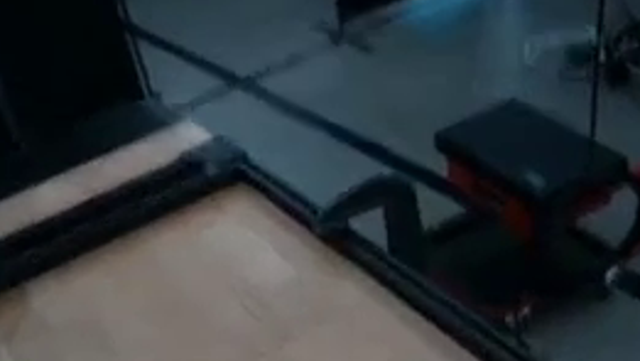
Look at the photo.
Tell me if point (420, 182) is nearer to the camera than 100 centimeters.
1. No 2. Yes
1
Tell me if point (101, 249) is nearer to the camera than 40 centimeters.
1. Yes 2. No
2
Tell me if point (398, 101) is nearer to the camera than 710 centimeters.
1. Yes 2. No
1
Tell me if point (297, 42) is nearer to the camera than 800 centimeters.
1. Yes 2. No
1
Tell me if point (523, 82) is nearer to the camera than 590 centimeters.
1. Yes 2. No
1
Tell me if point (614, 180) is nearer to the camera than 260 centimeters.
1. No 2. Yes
2
